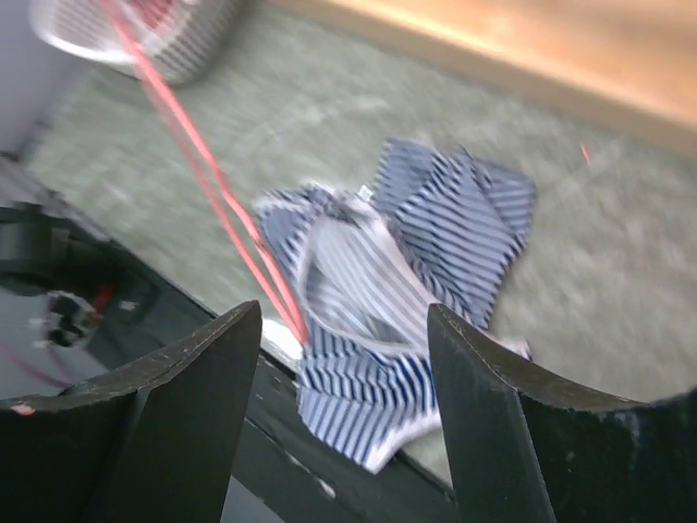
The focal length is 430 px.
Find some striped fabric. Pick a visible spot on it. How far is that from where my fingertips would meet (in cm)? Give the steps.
Where the fingertips would meet: pixel (341, 312), depth ≈ 14.9 cm
Striped fabric: pixel (439, 233), depth ≈ 40.6 cm
Forward = object depth − fingertip depth = 40.6 − 14.9 = 25.7 cm
Right of the fingertips ≈ 8.4 cm
Down from the fingertips ≈ -4.3 cm
Total distance = √(forward² + right² + down²) = √(25.7² + 8.4² + (-4.3)²) = 27.4 cm
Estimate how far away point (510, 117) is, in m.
0.451
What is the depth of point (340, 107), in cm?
50.9
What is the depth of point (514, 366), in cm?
8.9
